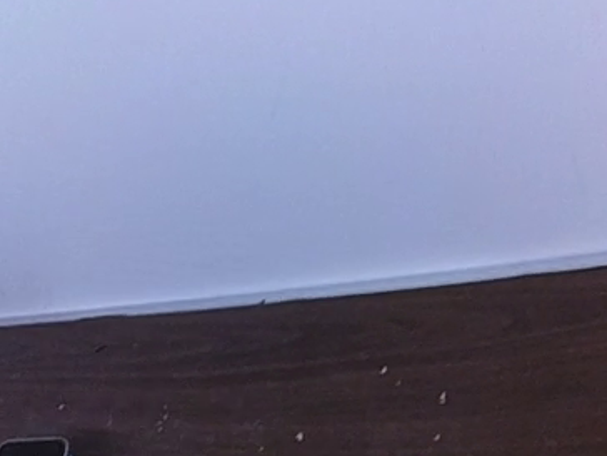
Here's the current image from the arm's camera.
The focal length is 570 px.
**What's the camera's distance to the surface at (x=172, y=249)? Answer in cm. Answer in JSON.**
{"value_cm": 59.9}

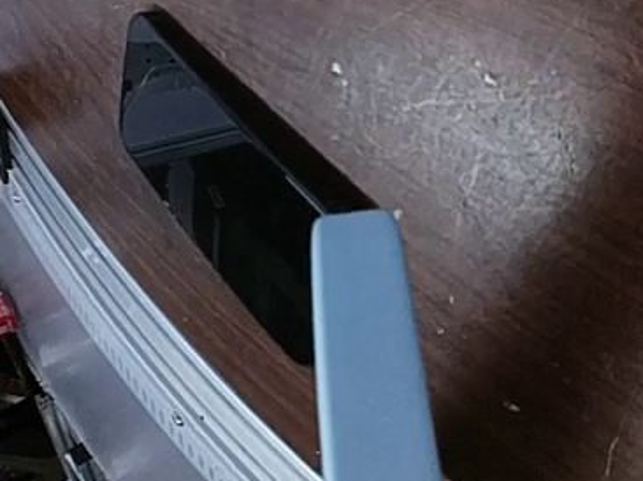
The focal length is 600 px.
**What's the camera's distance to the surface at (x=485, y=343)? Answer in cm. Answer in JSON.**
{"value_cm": 15.8}

